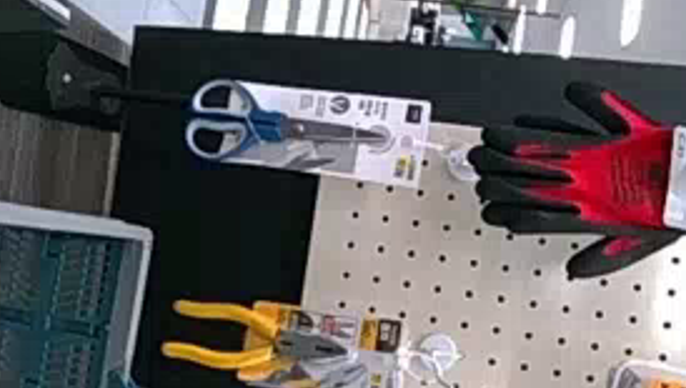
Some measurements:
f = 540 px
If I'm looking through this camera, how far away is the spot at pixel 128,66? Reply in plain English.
Estimated at 65.5 cm.
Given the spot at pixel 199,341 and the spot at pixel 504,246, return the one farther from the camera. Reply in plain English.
The spot at pixel 199,341 lies farther out.
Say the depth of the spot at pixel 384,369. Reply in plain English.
Estimated at 43.6 cm.
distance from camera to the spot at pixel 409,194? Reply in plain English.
52.0 cm.
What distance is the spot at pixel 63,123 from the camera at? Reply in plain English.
Maybe 56.7 cm.
